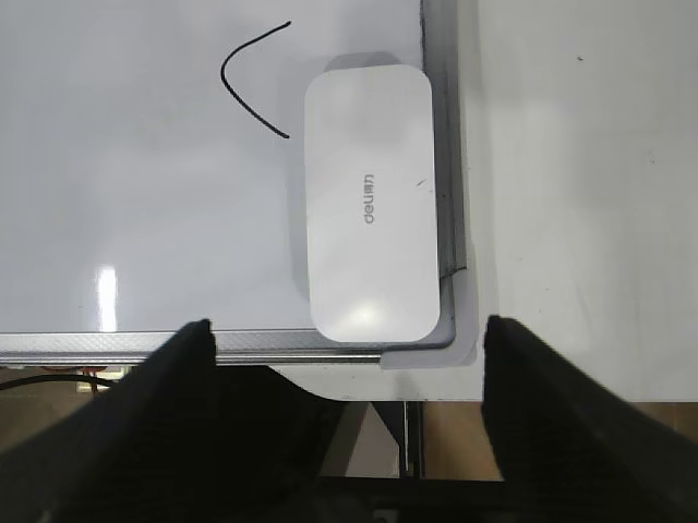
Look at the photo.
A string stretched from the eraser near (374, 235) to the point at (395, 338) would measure 5 centimeters.
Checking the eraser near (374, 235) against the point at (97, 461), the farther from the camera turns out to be the eraser near (374, 235).
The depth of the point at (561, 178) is 27 centimeters.
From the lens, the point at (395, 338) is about 24 centimeters away.
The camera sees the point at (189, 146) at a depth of 29 centimeters.
